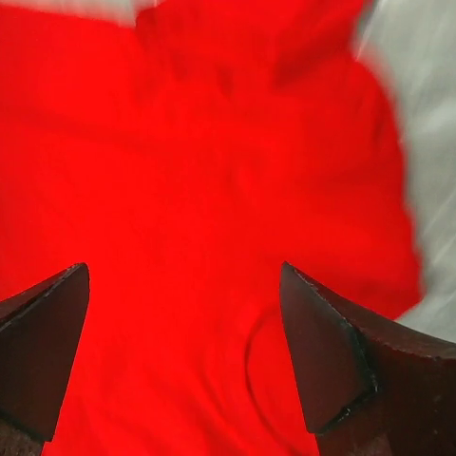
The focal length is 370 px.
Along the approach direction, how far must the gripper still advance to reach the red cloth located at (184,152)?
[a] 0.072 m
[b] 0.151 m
[b] 0.151 m
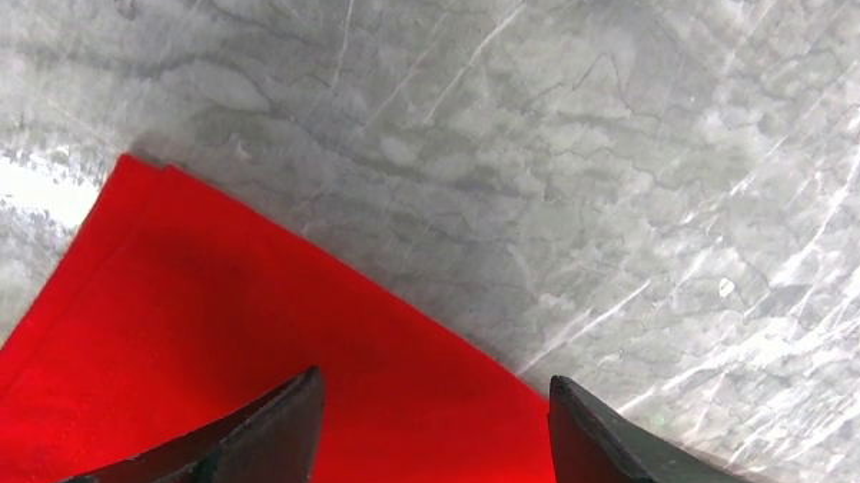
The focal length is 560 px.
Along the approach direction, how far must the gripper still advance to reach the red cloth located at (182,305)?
0.007 m
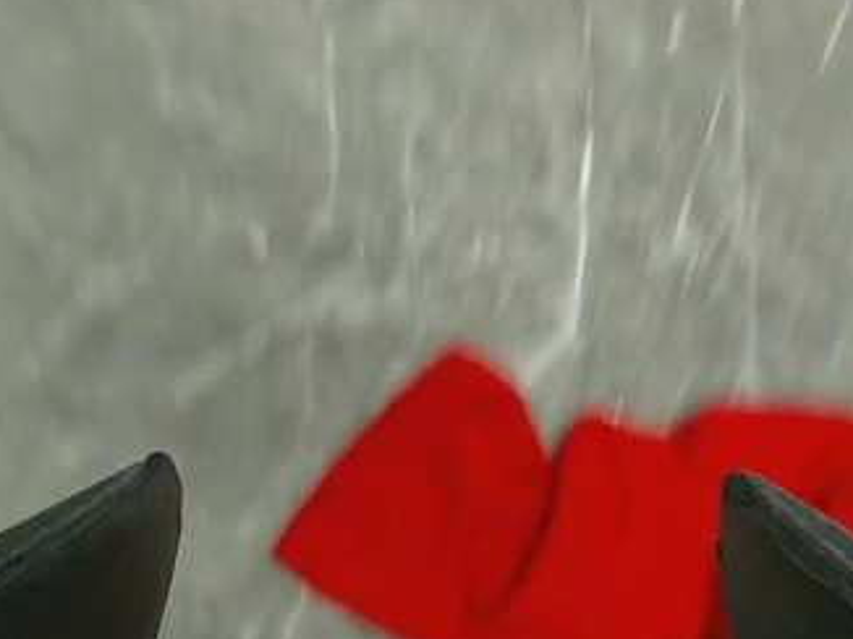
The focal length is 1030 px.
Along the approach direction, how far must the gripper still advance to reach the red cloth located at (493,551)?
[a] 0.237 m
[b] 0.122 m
[b] 0.122 m
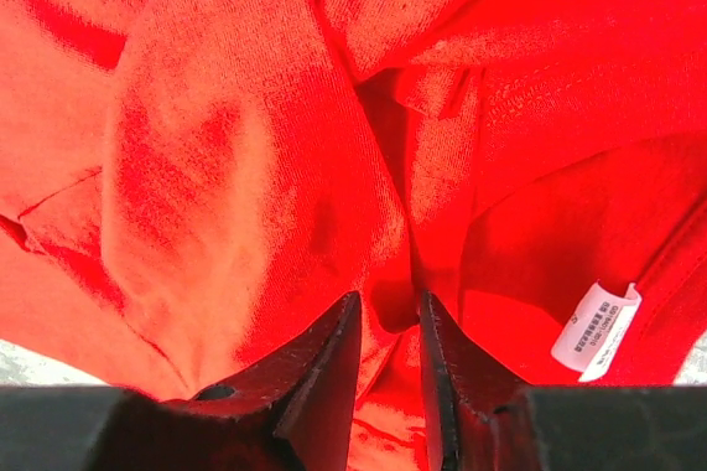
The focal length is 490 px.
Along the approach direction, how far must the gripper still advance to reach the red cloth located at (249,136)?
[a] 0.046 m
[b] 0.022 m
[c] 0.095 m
[b] 0.022 m
